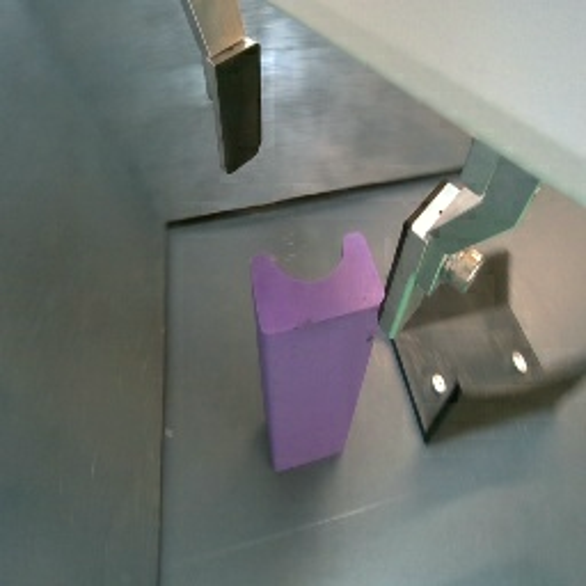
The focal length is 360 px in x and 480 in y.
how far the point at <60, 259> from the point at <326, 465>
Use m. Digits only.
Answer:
0.237
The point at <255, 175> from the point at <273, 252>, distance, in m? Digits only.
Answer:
0.070
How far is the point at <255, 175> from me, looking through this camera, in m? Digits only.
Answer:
0.394
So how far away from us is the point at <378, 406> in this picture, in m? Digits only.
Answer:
0.301
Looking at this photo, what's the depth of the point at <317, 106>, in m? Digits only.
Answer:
0.395
